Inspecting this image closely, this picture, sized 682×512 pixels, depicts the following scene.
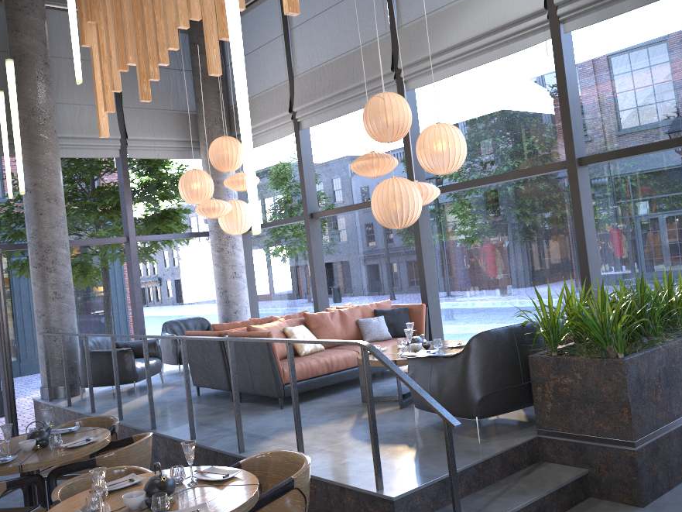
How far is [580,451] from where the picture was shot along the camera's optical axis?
447 cm

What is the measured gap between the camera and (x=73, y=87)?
967 centimetres

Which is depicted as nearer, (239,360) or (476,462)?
(476,462)

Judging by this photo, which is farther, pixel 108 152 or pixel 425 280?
pixel 108 152

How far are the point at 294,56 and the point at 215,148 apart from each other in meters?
1.77

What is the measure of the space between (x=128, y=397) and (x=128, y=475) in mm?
4415

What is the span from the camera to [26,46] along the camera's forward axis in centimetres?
880

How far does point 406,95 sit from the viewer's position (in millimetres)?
7936

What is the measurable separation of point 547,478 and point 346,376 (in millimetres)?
2945

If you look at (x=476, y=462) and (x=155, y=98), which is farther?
(x=155, y=98)

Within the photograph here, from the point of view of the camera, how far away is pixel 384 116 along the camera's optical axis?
6.28m

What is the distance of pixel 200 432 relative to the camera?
595 cm

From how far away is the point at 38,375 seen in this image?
16.7 metres

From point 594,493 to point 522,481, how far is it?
491 mm

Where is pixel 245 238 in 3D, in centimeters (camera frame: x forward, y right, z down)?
(1094, -153, -27)

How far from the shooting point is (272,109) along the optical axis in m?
9.88

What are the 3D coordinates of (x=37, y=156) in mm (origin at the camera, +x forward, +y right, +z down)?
(8785, -3880, -1278)

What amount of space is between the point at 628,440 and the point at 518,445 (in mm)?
702

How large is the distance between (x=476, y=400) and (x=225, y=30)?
11.6 feet

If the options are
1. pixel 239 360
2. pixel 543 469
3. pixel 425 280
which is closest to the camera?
pixel 543 469

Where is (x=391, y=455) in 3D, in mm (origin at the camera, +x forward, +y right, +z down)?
(4628, 338, 1332)

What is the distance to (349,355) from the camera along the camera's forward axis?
707 centimetres

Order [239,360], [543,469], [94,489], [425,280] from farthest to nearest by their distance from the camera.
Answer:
1. [425,280]
2. [239,360]
3. [543,469]
4. [94,489]
